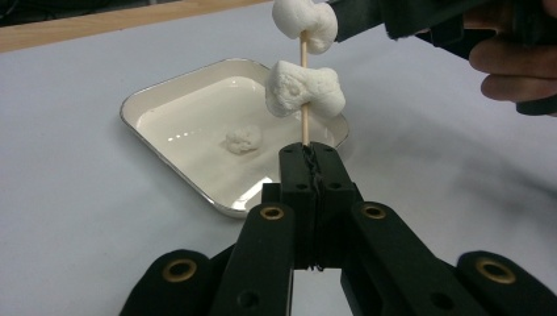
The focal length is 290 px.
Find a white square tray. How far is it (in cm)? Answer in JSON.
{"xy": [183, 113], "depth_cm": 25.4}
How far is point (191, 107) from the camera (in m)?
0.262
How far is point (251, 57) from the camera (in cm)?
34.6
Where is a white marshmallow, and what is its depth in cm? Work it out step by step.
Pixel: (245, 138)
Endpoints: (226, 145), (260, 134)
Apparent span = sqrt((260 - 226)^2 + (145 - 134)^2) = 36 px
Physical span: about 2.9 cm
Depth = focal length * physical span / apparent span = 290 * 2.9 / 36 = 23.4 cm
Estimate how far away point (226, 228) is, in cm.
18.9
